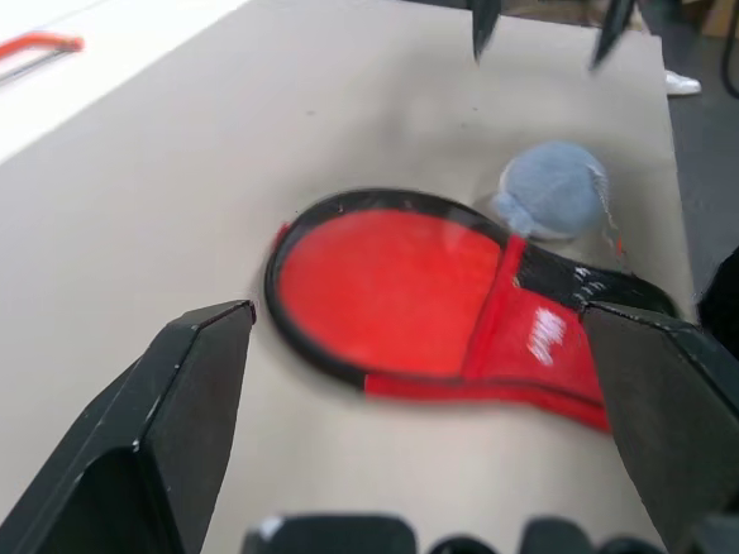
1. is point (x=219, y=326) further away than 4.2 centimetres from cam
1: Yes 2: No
1
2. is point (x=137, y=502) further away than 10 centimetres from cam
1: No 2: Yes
1
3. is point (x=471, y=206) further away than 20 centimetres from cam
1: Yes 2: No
1
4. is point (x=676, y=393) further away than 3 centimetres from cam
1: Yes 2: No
1
